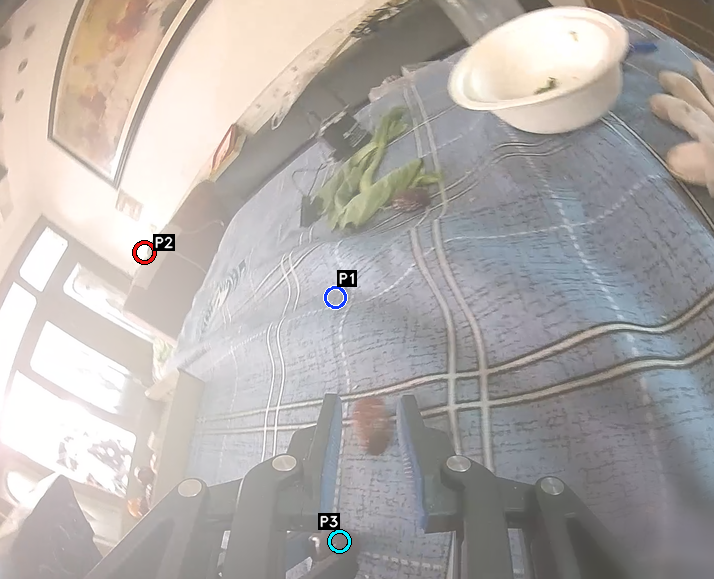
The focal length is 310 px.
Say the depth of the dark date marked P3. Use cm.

11.1

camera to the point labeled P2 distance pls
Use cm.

264.4

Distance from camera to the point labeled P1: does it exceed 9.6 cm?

yes

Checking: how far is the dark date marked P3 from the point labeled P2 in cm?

337.1

